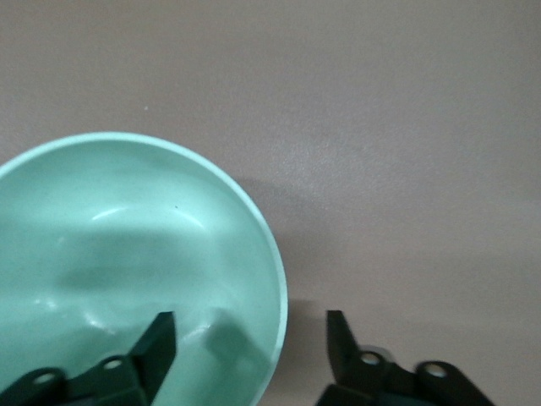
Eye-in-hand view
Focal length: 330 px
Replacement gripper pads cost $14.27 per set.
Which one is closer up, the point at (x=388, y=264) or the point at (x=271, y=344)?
The point at (x=271, y=344)
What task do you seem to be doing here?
I seem to be reaching for the rim of a bowl, perhaps to pick it up.
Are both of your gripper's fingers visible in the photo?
Yes, both of my gripper's fingers can be seen.
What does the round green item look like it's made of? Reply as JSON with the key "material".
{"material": "plastic"}
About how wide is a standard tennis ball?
About 6.7 cm across
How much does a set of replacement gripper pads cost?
$14.27 per set
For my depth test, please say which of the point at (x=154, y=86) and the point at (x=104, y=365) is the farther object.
The point at (x=154, y=86)
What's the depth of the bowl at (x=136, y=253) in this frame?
16.5 centimeters
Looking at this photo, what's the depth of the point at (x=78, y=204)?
15.2 centimeters
